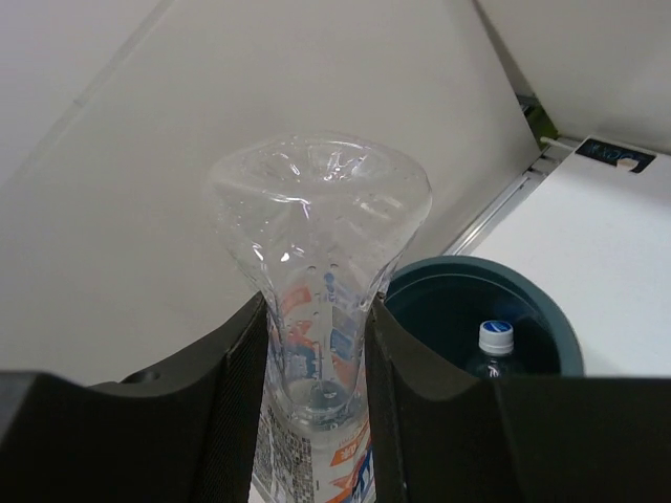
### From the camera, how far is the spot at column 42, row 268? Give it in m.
0.512 m

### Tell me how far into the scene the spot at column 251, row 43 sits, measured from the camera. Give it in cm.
49.4 cm

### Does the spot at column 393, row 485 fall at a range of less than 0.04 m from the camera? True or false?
False

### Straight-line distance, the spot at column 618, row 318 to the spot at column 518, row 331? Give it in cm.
20.0 cm

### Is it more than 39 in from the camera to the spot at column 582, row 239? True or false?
False

